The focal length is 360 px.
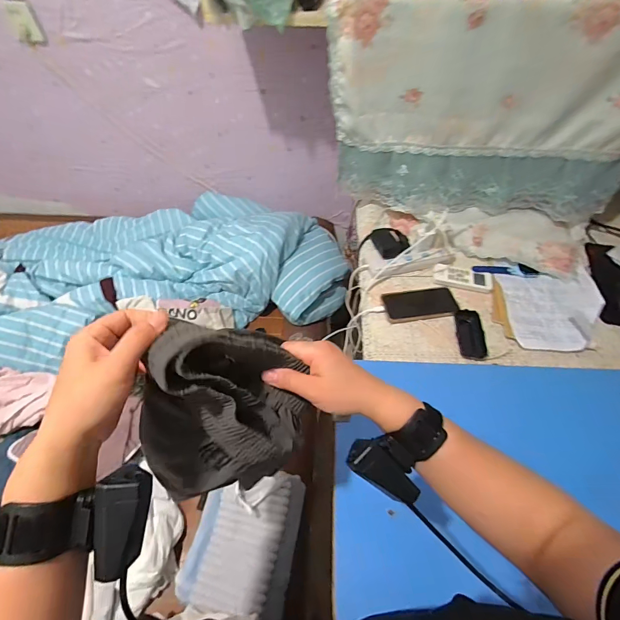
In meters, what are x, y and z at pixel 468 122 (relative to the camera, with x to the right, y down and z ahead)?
(0.344, -0.406, 0.773)

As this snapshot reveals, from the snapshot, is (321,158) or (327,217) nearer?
(321,158)

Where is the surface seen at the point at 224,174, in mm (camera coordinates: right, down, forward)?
(-319, -505, 1326)

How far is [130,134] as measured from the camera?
122.7cm

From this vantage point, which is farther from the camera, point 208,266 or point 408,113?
point 208,266

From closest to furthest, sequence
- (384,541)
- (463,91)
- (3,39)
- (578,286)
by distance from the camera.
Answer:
(384,541) → (463,91) → (578,286) → (3,39)

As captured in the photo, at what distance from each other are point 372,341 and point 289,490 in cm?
38.2

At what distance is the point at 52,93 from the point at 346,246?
1.128m

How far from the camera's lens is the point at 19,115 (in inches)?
48.76

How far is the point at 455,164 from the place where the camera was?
833 mm

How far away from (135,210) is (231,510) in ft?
3.872

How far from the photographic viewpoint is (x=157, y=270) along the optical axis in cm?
113.6

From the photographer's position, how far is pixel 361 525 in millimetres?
493

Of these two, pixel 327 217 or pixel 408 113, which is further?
pixel 327 217

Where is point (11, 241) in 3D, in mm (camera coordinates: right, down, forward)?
(-1069, -245, 1274)

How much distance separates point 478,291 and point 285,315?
55.8 centimetres

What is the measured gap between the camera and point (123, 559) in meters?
0.252

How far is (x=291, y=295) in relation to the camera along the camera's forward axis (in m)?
1.104

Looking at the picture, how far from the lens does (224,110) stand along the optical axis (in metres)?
1.151

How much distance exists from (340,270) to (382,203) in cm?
26.4

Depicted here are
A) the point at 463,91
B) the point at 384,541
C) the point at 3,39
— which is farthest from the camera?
the point at 3,39

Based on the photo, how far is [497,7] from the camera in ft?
2.036

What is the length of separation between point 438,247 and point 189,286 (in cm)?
74.6
